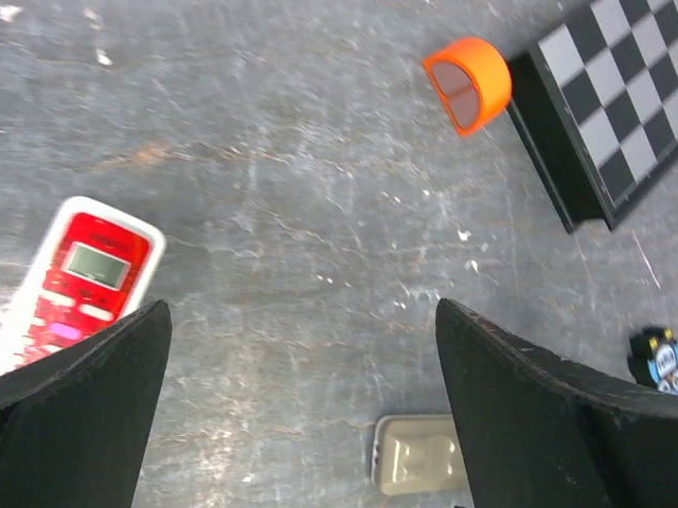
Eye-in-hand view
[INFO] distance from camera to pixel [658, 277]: 47.0 centimetres
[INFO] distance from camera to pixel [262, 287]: 28.0 centimetres
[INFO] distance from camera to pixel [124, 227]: 22.8 centimetres
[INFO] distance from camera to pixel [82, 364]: 9.0 centimetres
